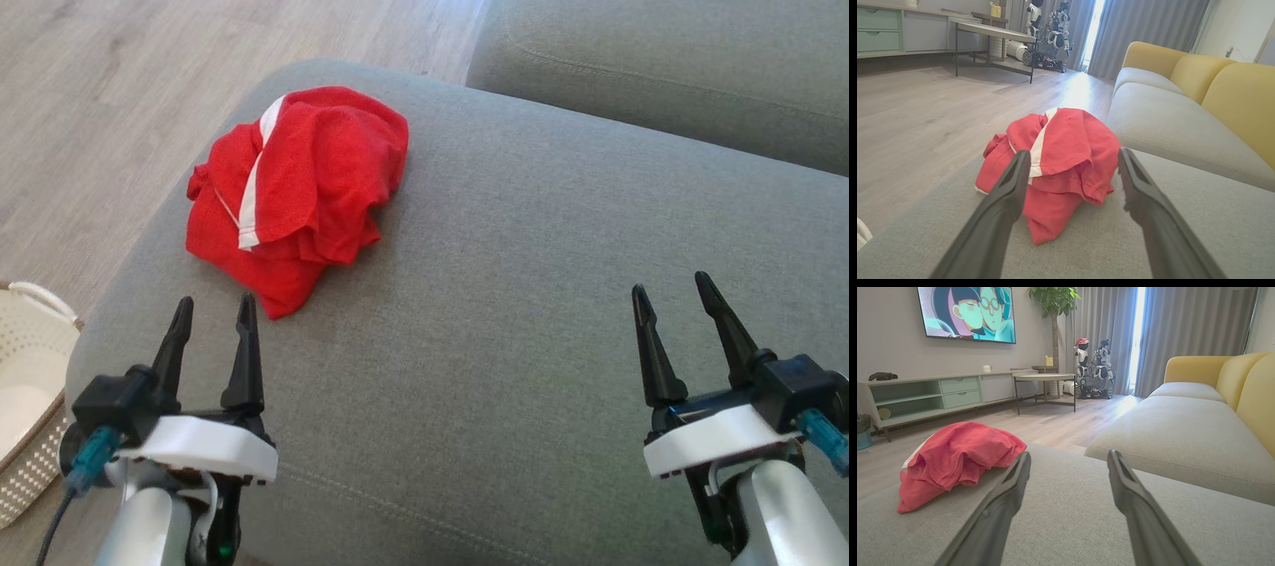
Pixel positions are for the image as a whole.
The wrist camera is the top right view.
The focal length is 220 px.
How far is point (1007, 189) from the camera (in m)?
0.081
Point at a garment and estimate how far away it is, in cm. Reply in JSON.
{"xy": [1054, 163], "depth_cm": 26.7}
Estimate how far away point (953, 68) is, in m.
2.208
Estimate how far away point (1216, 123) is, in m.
1.020
